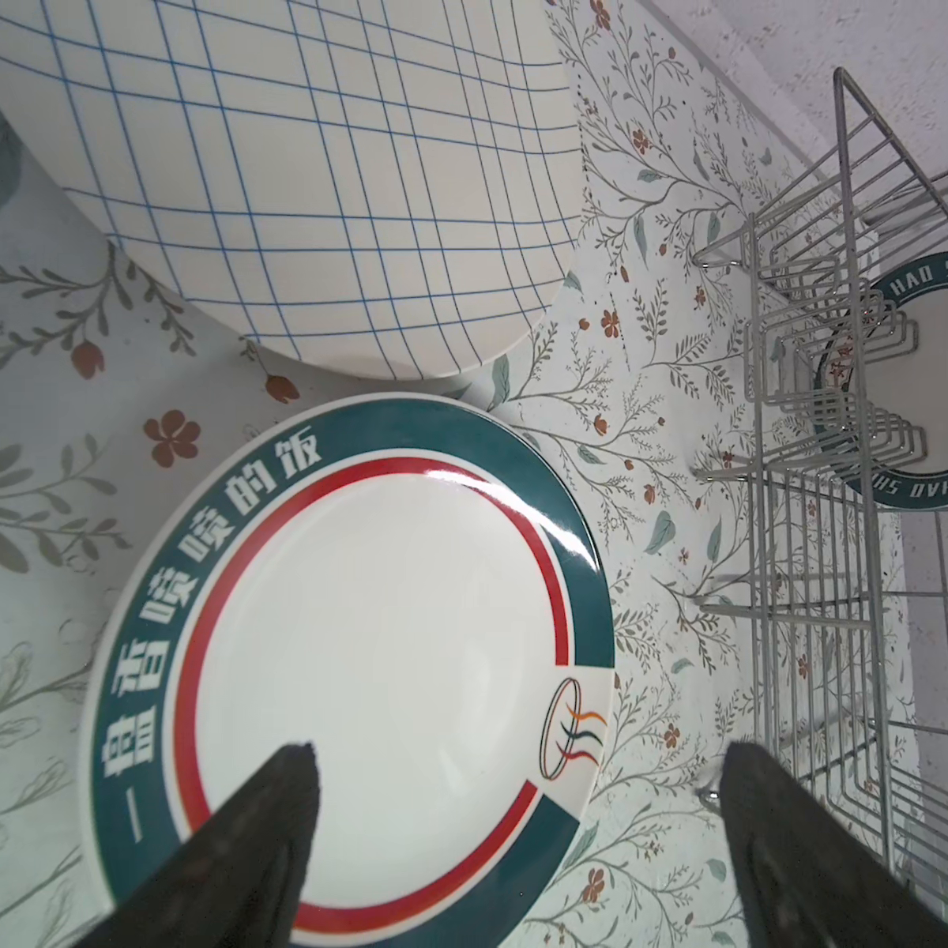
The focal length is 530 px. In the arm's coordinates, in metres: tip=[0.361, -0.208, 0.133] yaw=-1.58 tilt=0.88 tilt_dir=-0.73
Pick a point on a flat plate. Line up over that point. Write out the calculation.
Flat plate: at (381, 641)
Where the gripper would land: (313, 662)
Gap right in the picture ≈ 0.026 m
Gap up in the picture ≈ 0.004 m
Picture right, in the arm's axes = (cos(yaw), sin(yaw)) = (cos(-1.58), sin(-1.58)) = (-0.009, -1.000)
Picture up, in the arm's axes = (-sin(yaw), cos(yaw)) = (1.000, -0.009)
Move = gap right · picture right + gap up · picture up = 0.026 · (-0.009, -1.000) + 0.004 · (1.000, -0.009) = (0.004, -0.026) m
Target = tip + move = (0.361, -0.208) + (0.004, -0.026) = (0.365, -0.234) m
Distance to move = √(0.004² + (-0.026)²) = 0.026 m
Lined up before moving (within 0.02 m)? 0.026 ≥ 0.02, so no
